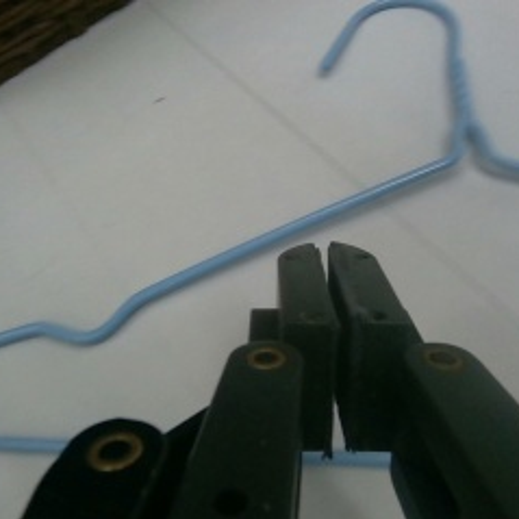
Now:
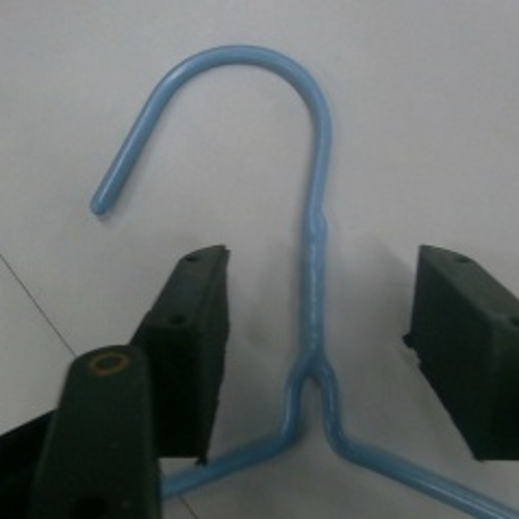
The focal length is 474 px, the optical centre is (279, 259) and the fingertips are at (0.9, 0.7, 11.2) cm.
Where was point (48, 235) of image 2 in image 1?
[291, 88]
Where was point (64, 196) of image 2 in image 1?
[299, 70]
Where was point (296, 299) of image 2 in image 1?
[448, 83]
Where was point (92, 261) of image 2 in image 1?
[319, 97]
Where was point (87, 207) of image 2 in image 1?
[315, 72]
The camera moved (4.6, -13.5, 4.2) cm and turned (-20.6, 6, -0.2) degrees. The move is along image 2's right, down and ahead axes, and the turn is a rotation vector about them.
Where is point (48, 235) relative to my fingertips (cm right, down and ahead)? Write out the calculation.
Match in image 1: (291, 88)
Lens distortion: small
Without the rotation = (291, 88) rotated by (20.6, -6, 0.2) degrees = (239, -146)
Shift in y = -146 - 235 = -381 px
Pixels from centre = -146 - 259 = -405 px
Depth = (focal length * move down - pixels from centre * move ahead) / shift = (474 * (-13.5) - (-405) * 4.2) / (-381) = (-6399 - (-1701)) / (-381) = -4698 / (-381) = 12.3 cm
Right of the camera = (x - centre x) * depth / focal length = (48 - 279) * 12.3 / 474 = -6.0 cm
Down from the camera = (y - centre y) * depth / focal length = (235 - 259) * 12.3 / 474 = -0.6 cm
From the fingertips = (right, down, depth) - fingertips = (-6.0, -0.6, 12.3) - (0.9, 0.7, 11.2) = (-6.9, -1.3, 1.1) cm
Between the fingers? no
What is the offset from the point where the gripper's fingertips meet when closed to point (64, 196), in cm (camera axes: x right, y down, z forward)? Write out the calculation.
Match in image 1: (299, 70)
Lens distortion: small
Without the rotation = (299, 70) rotated by (20.6, -6, 0.2) degrees = (249, -173)
Shift in y = -173 - 196 = -369 px
Pixels from centre = -173 - 259 = -432 px
Depth = (focal length * move down - pixels from centre * move ahead) / shift = (474 * (-13.5) - (-432) * 4.2) / (-369) = (-6399 - (-1814.4)) / (-369) = -4584.6 / (-369) = 12.4 cm
Right of the camera = (x - centre x) * depth / focal length = (64 - 279) * 12.4 / 474 = -5.6 cm
Down from the camera = (y - centre y) * depth / focal length = (196 - 259) * 12.4 / 474 = -1.6 cm
From the fingertips = (right, down, depth) - fingertips = (-5.6, -1.6, 12.4) - (0.9, 0.7, 11.2) = (-6.5, -2.3, 1.2) cm
Between the fingers? no
